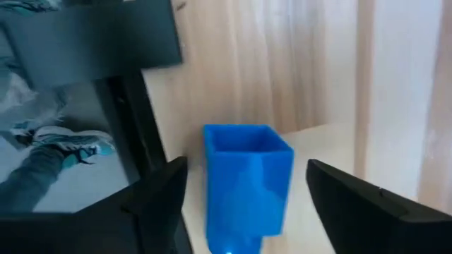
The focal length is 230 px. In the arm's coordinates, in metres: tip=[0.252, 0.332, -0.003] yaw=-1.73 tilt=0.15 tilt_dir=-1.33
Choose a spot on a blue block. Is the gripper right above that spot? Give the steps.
Blue block: pixel (247, 185)
Spot straight below the gripper: (248, 166)
Error right in the picture: about -0.006 m
Error up in the picture: about 0.006 m, after correcting for the viewing angle (in raw pixels, the point is below the landing spot)
Picture right, in the arm's axes = (cos(yaw), sin(yaw)) = (cos(-1.73), sin(-1.73)) = (-0.159, -0.987)
Picture up, in the arm's axes = (-sin(yaw), cos(yaw)) = (0.987, -0.159)
Move = error right * picture right + error up * picture up = -0.006 * (-0.159, -0.987) + 0.006 * (0.987, -0.159) = (0.007, 0.005) m
Target = tip + move = (0.252, 0.332) + (0.007, 0.005) = (0.259, 0.337) m
Length of the move = sqrt(0.007^2 + 0.005^2) = 0.009 m
Lined up (within 0.02 m)? 0.009 < 0.02, so yes
